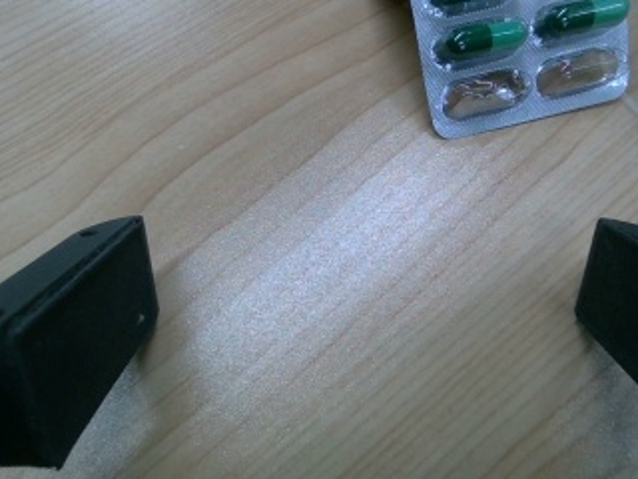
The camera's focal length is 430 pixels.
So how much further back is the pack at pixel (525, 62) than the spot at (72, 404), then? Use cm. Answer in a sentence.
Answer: My estimate is 4.3 cm.
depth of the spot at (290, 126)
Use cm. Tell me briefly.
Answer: About 11.6 cm.
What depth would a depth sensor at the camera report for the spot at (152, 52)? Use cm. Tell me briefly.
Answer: Roughly 12.8 cm from the viewpoint.
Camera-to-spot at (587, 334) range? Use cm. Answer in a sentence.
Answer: It's about 9.3 cm away.
